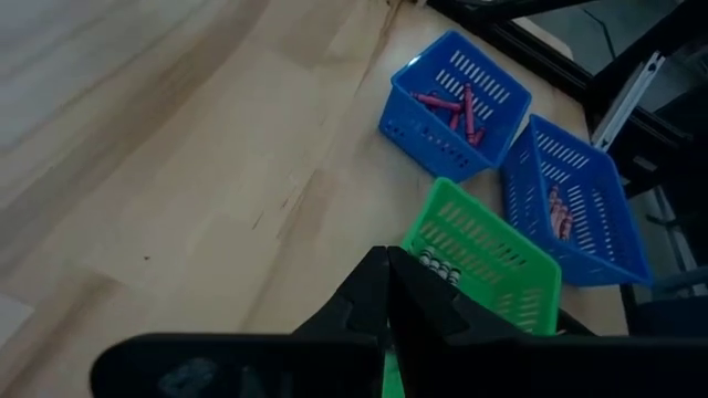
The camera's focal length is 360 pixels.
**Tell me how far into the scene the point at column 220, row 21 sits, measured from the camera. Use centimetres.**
~32.4 cm.

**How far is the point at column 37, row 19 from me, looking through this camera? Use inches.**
~9.9 in.

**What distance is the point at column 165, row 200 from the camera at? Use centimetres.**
~22.4 cm.

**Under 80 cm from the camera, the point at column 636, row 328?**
Yes.

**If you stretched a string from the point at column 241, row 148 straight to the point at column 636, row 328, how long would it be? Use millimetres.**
~402 mm.

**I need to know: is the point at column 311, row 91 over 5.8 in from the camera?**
Yes.

